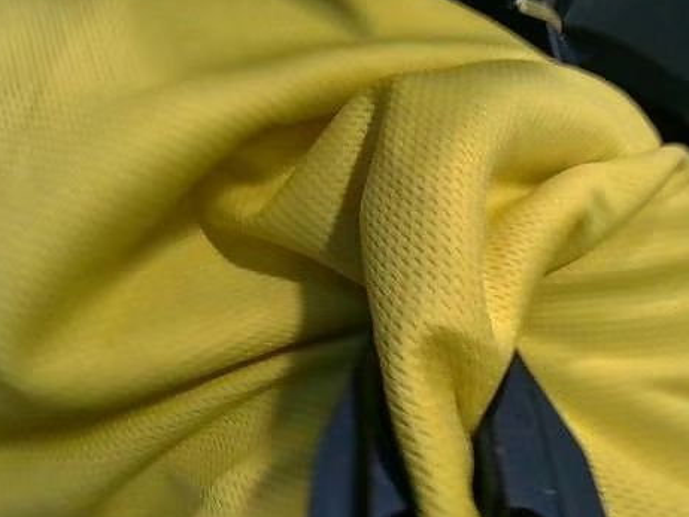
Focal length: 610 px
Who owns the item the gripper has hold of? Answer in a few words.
Can't tell from the photo

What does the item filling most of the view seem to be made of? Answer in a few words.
Textured, mesh-like knit fabric

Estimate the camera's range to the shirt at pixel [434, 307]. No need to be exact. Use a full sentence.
The shirt at pixel [434, 307] has a depth from the camera of 7 cm.

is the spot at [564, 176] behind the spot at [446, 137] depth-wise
yep

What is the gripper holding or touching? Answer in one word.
Fabric

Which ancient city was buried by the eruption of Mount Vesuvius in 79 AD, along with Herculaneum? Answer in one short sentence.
The city was Pompeii.

